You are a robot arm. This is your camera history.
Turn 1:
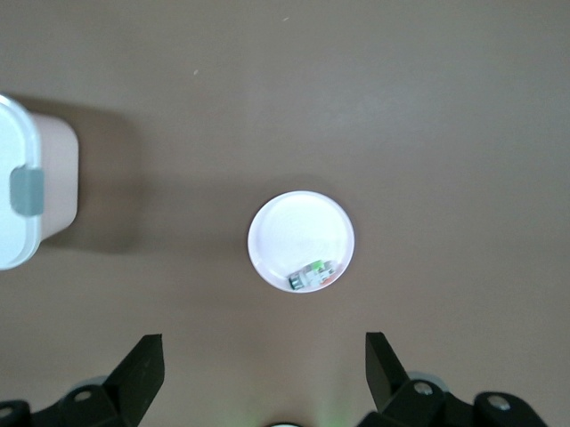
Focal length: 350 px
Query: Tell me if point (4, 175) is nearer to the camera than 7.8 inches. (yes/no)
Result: No
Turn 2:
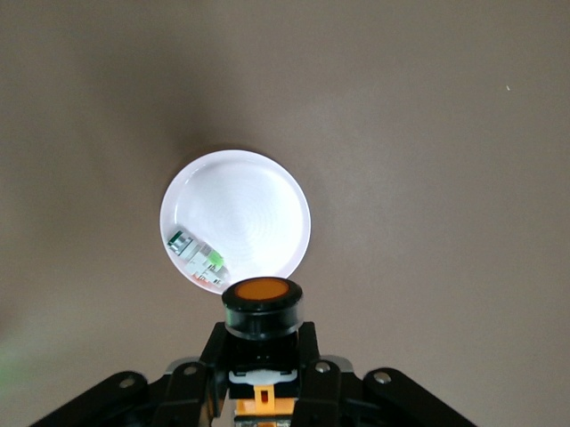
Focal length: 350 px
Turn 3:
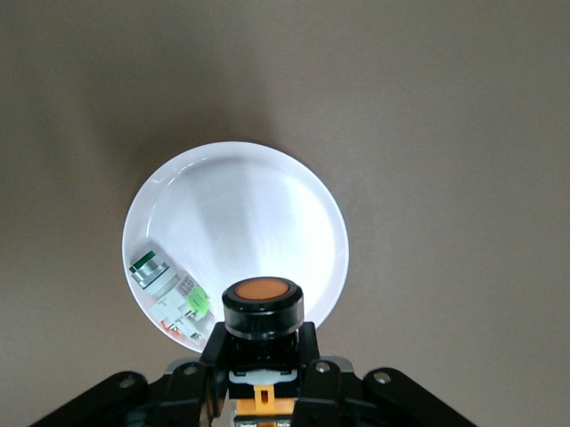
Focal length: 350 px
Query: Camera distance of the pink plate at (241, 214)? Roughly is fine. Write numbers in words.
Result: Eleven inches
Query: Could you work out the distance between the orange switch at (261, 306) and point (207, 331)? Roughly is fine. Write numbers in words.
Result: Seven inches
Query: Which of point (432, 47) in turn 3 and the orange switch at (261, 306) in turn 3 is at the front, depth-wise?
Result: The orange switch at (261, 306) in turn 3
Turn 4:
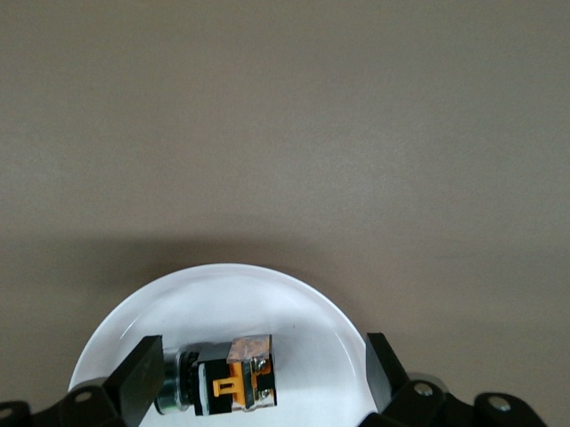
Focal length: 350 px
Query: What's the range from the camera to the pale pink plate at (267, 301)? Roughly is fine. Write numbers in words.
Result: Eight inches
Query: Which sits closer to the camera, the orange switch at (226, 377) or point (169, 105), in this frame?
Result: The orange switch at (226, 377)
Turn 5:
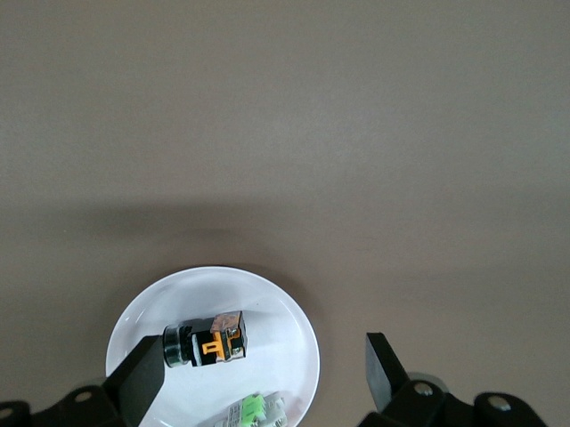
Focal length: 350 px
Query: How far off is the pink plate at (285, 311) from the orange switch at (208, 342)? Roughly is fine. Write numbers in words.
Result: Three inches
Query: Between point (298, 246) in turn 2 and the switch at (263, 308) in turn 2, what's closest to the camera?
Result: The switch at (263, 308) in turn 2
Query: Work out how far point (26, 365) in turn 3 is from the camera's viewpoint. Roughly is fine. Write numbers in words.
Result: Twelve inches
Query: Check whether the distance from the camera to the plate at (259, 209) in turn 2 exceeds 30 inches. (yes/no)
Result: No
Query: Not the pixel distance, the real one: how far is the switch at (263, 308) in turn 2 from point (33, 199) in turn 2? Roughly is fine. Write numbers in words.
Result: Seventeen inches
